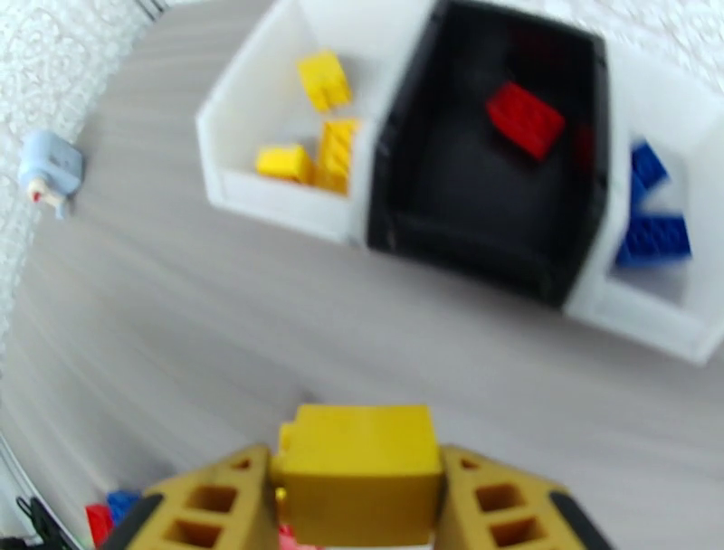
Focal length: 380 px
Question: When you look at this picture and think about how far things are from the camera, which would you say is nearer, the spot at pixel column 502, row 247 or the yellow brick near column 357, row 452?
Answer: the yellow brick near column 357, row 452

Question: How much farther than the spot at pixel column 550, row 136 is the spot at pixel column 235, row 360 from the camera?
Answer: 3.9 centimeters

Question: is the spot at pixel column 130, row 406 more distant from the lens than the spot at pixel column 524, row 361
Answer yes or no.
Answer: yes

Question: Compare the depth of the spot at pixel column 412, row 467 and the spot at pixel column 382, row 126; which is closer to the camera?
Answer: the spot at pixel column 412, row 467

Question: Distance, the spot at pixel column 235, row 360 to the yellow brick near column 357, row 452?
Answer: 19.2 centimeters

